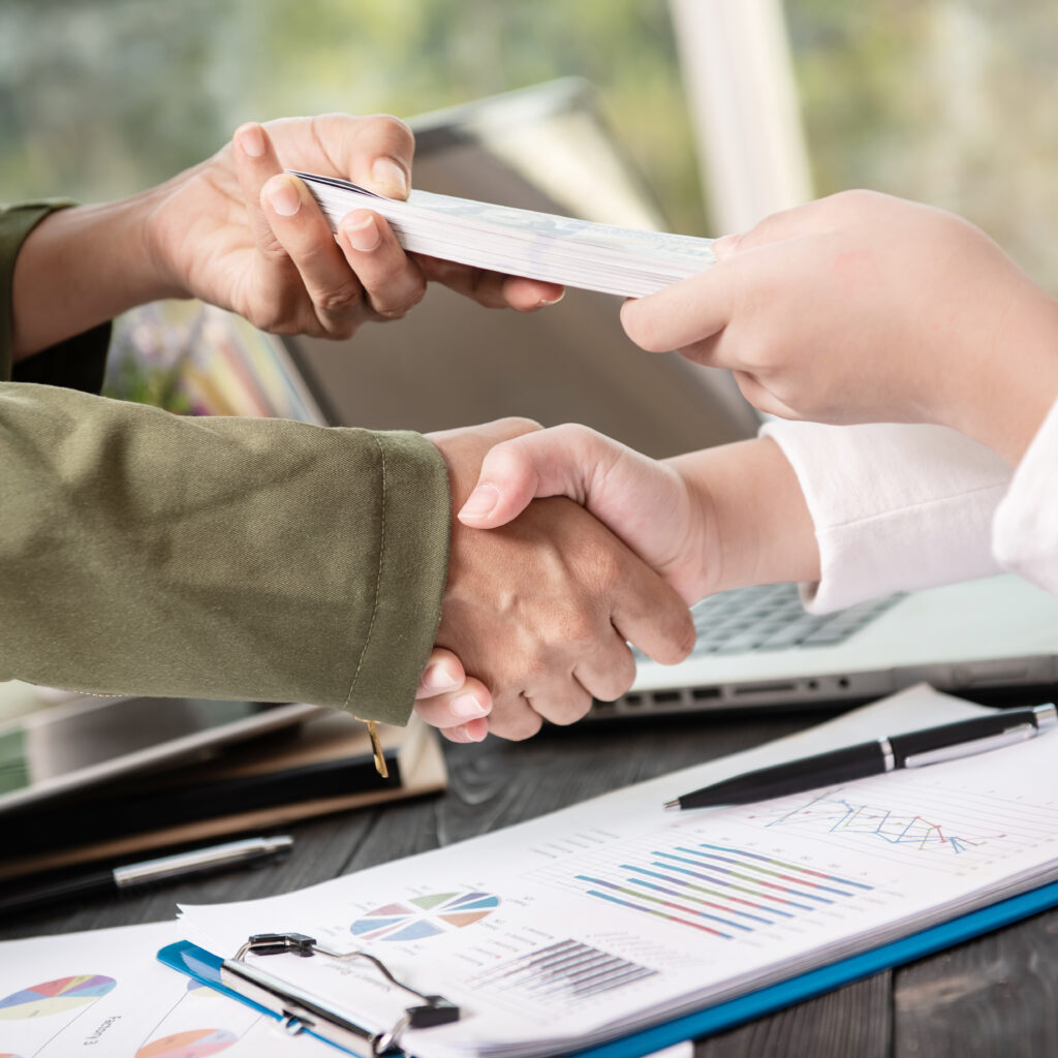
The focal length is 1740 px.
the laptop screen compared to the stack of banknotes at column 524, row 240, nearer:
The stack of banknotes.
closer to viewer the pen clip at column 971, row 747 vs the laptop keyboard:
The pen clip.
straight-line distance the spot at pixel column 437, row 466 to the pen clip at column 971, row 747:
0.19 m.
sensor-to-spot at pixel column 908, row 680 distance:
0.64 m.
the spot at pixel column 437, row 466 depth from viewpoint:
0.54 m.
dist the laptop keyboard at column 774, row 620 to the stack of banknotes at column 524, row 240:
0.26 m.
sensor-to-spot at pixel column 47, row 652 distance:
0.50 m.
